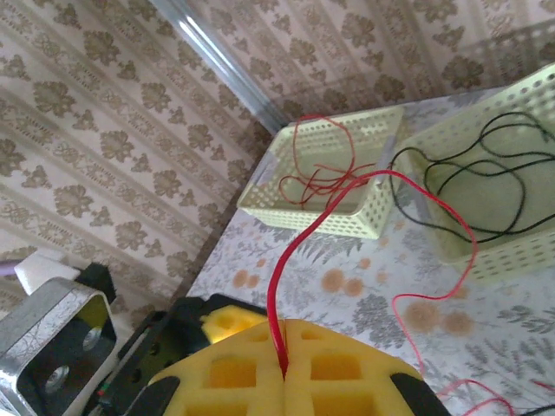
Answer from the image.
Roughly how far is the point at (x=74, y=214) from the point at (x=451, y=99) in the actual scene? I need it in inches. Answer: 29.2 inches
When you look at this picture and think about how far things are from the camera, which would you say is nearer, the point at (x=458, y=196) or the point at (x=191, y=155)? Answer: the point at (x=458, y=196)
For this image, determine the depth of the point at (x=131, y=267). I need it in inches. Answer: 29.3 inches
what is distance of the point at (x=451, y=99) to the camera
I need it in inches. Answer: 23.2 inches
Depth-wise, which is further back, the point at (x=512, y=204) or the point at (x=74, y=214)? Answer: the point at (x=74, y=214)
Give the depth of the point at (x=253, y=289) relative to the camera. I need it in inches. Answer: 24.7 inches
